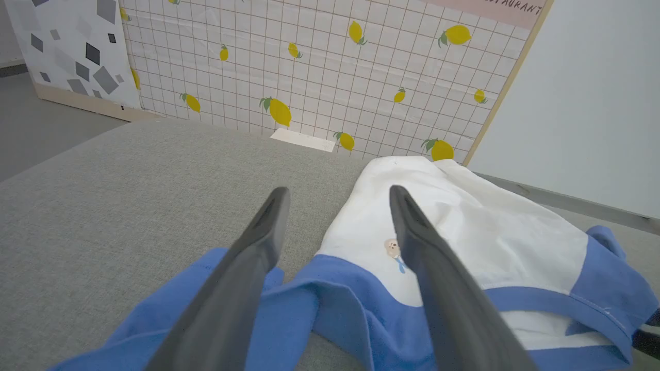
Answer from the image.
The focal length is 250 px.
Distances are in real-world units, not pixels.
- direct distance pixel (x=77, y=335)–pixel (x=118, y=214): 11.0 cm
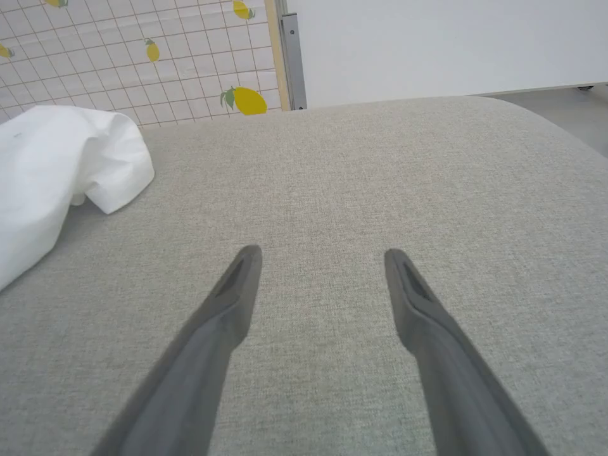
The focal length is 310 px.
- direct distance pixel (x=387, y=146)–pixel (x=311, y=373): 21.4 cm
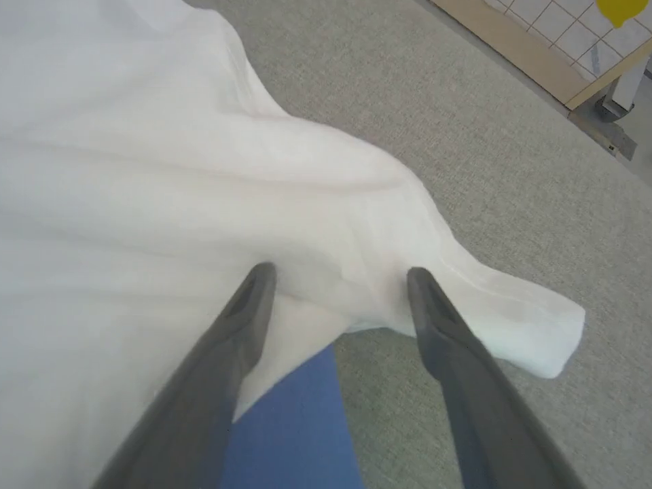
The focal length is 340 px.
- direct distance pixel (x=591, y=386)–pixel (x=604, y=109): 69.9 cm
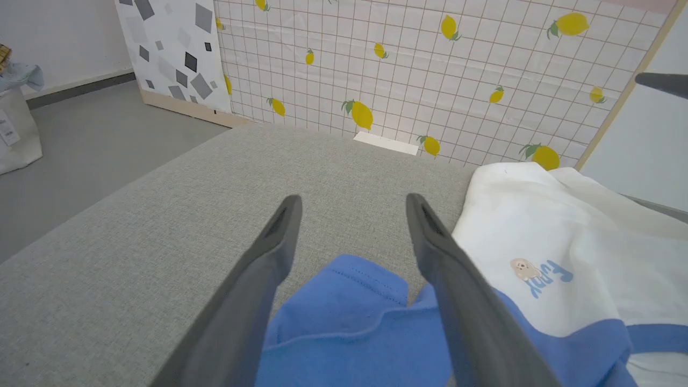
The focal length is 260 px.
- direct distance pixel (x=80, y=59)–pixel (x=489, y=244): 191.7 cm
